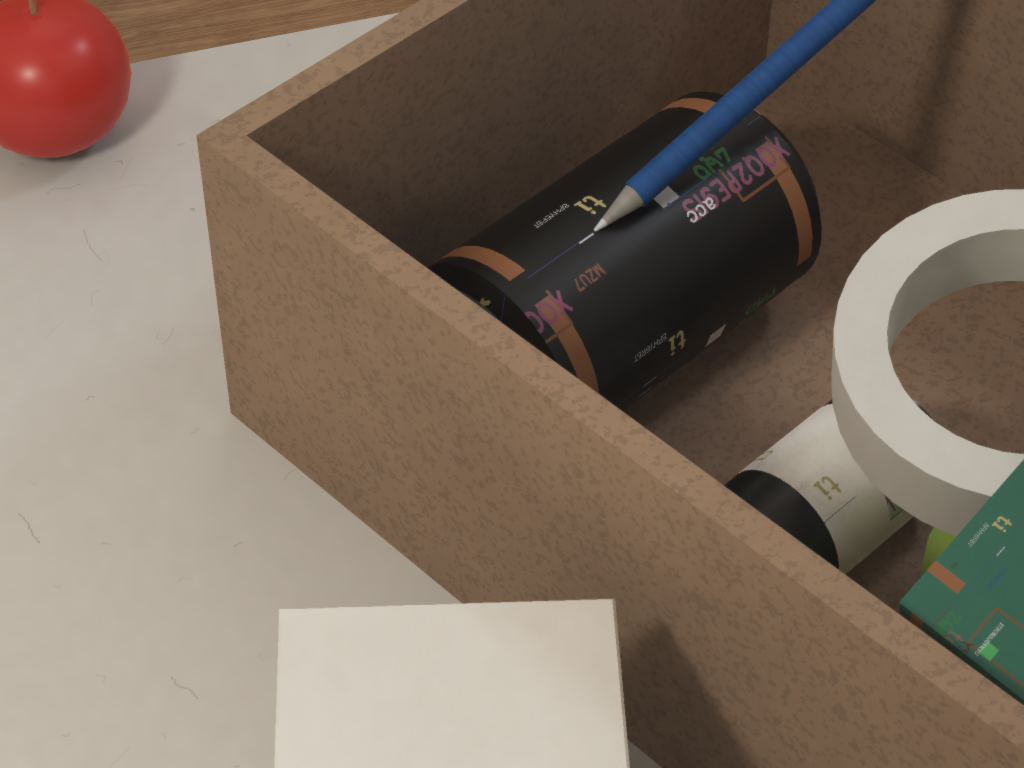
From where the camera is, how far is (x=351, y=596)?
739mm

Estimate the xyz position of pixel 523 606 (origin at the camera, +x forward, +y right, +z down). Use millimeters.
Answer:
(631, 3, 58)

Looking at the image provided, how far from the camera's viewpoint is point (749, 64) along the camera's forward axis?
890 mm

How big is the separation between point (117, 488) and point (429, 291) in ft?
0.527

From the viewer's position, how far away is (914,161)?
866 millimetres

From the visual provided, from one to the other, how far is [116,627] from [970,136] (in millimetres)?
337

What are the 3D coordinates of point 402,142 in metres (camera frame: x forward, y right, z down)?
(0.759, -0.034, -0.075)

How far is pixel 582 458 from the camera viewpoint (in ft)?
2.087

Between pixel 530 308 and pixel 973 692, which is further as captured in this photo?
pixel 530 308

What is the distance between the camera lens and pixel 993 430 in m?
0.781

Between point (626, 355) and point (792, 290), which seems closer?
point (626, 355)

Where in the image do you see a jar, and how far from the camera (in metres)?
(650, 257), 0.742 metres

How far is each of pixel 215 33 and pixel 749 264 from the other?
147.7 cm

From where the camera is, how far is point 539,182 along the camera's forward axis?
32.67 inches

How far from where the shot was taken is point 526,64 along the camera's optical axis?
785 mm

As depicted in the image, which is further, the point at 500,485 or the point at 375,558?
the point at 375,558

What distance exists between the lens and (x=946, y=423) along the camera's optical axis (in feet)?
2.569
